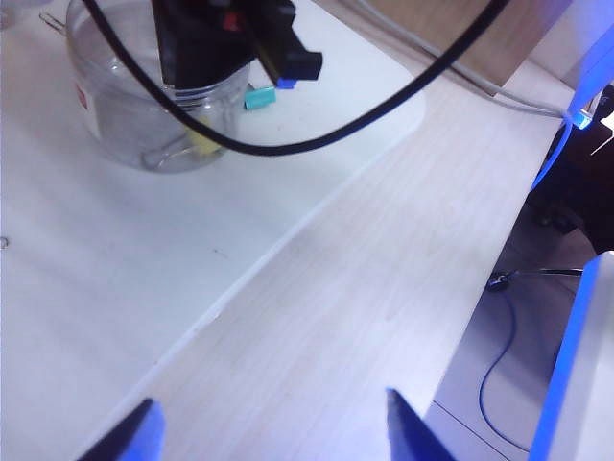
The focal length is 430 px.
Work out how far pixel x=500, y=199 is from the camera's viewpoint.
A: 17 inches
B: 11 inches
A
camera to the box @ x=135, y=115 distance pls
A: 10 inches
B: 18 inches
A
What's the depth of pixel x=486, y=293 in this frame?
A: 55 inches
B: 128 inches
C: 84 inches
A
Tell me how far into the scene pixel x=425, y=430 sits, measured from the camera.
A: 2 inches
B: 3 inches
B
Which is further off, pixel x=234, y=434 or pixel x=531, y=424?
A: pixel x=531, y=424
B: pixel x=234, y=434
A
